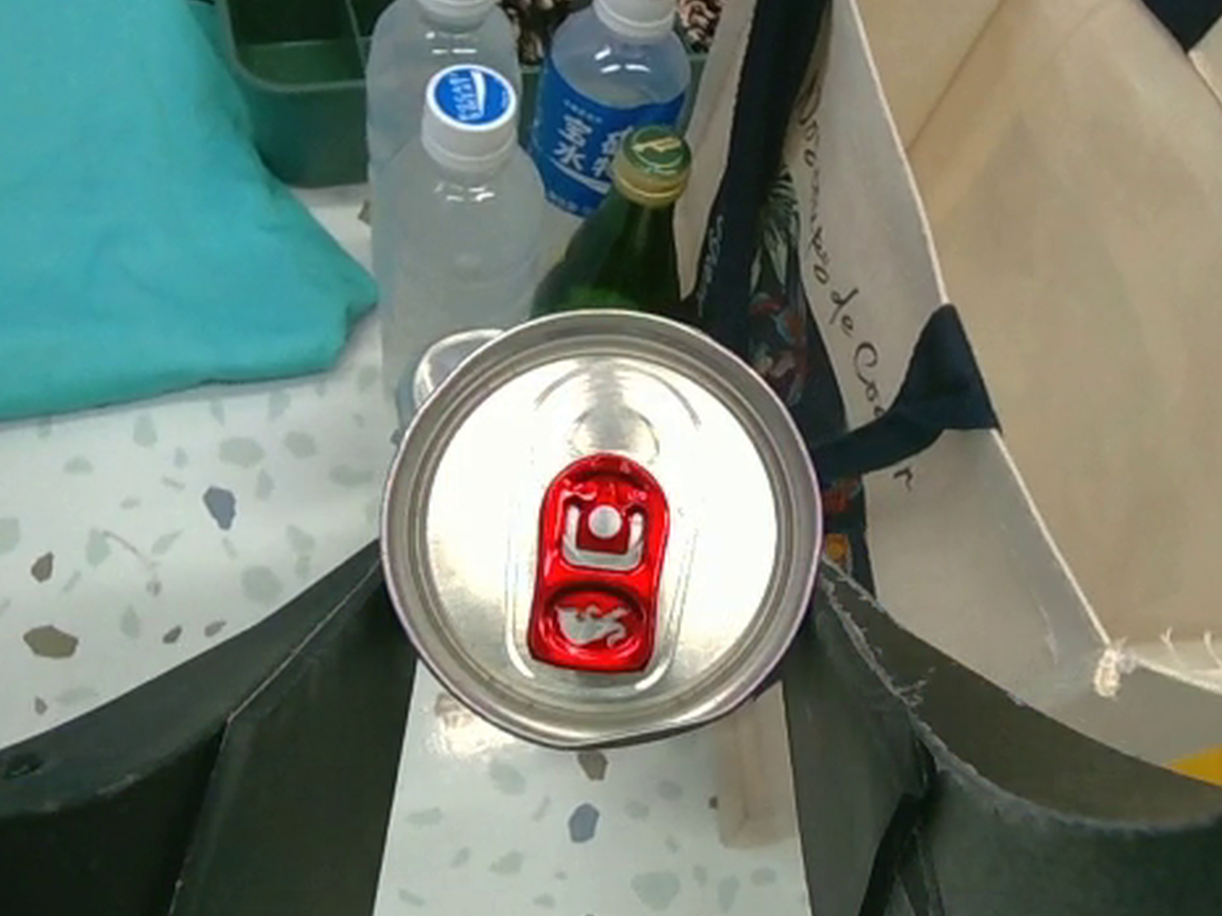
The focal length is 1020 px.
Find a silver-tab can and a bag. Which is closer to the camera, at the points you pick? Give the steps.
Silver-tab can: at (600, 498), depth ~ 11.8 cm
Bag: at (1037, 205), depth ~ 45.4 cm
Depths: 11.8 < 45.4
Answer: silver-tab can
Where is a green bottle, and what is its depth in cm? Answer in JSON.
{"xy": [618, 263], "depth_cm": 40.3}
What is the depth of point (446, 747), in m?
0.430
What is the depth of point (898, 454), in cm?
27.9
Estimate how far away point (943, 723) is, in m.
0.083
